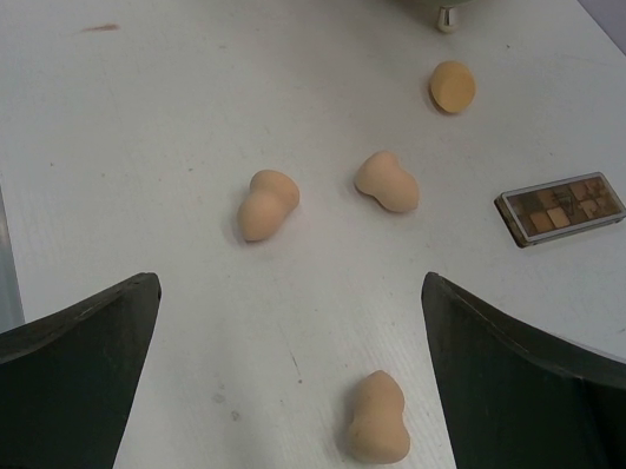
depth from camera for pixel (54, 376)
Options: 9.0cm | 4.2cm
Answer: 9.0cm
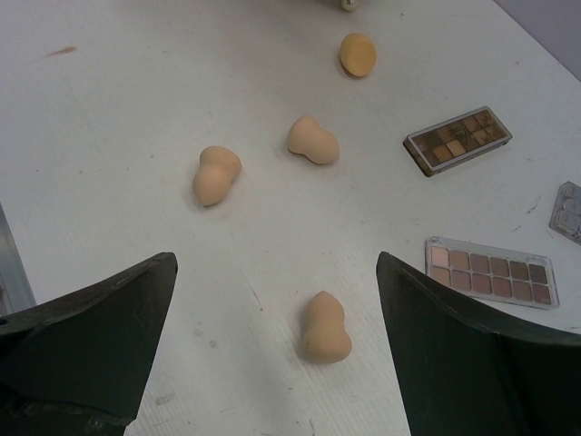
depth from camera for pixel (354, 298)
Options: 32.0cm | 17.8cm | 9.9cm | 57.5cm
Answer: 32.0cm
